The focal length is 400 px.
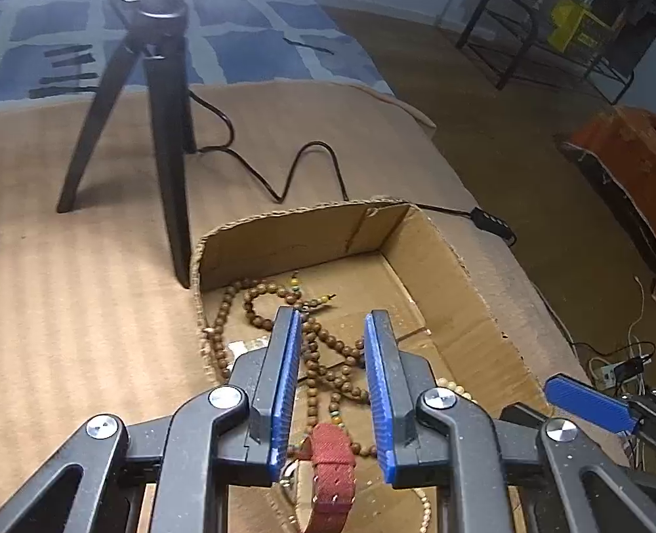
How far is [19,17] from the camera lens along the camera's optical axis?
0.38 metres

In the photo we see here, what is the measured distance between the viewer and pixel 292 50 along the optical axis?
51.1cm

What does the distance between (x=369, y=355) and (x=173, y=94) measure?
17.7cm

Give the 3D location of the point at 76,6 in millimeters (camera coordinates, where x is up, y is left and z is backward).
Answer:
(385, 393, -433)

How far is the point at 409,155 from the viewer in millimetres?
442

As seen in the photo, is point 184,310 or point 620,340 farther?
point 620,340

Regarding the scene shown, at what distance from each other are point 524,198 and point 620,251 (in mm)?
471

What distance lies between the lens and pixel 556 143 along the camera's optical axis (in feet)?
4.69

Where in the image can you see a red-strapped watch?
(332, 474)

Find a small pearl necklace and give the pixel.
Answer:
(426, 520)

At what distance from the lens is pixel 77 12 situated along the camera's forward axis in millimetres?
425

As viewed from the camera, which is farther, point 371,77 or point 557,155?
point 557,155

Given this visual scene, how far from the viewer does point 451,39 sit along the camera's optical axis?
66.86 inches

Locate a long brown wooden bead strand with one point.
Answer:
(329, 349)

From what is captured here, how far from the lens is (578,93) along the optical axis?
2.03m

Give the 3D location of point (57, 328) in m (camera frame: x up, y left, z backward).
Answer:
(-0.046, 0.174, -0.218)

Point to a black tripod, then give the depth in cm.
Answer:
(167, 122), 20.4 cm

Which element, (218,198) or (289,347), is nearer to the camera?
(289,347)

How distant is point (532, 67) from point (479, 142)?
3.913 ft

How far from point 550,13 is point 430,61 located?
0.82 meters

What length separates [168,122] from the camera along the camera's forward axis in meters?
0.20

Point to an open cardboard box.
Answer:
(467, 323)
